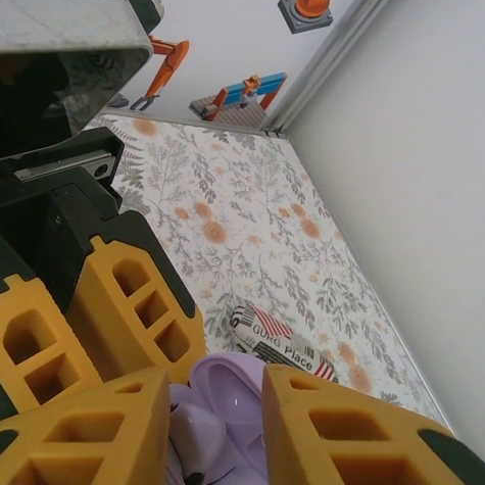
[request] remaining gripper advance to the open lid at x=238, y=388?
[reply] 10 mm
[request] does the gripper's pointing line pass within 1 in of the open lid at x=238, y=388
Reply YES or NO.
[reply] YES
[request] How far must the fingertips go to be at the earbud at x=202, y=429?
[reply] 14 mm
